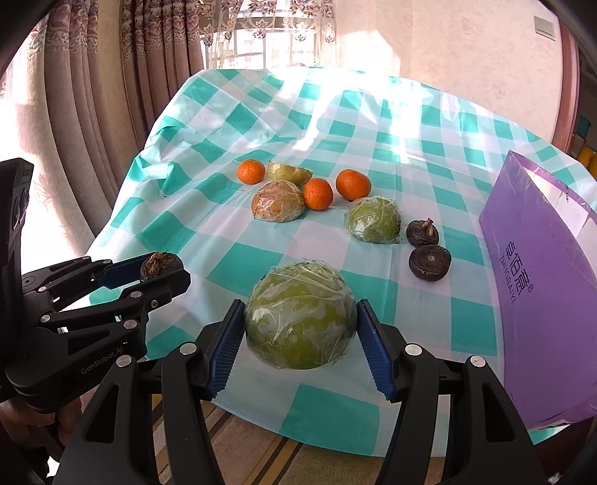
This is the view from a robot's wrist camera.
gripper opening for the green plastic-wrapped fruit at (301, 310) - 5.2 cm
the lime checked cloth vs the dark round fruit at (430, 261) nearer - The dark round fruit
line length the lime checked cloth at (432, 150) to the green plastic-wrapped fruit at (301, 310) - 53.3 cm
